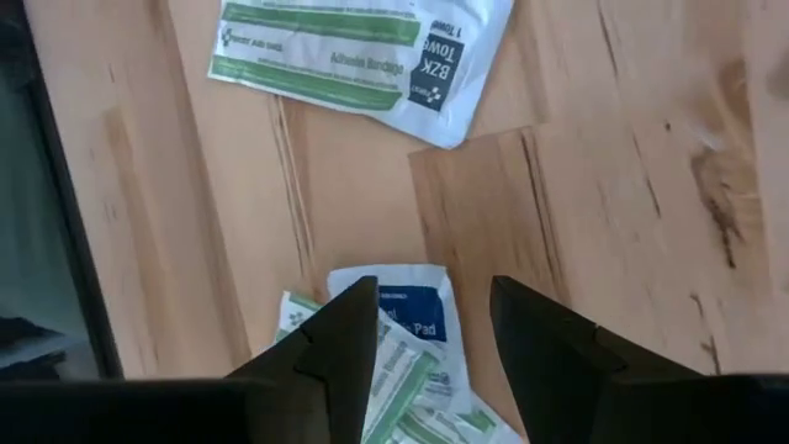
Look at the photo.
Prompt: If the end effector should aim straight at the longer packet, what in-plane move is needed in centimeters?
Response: 2.5 cm to the left, 6.4 cm up

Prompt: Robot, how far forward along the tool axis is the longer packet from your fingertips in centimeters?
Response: approx. 4.1 cm

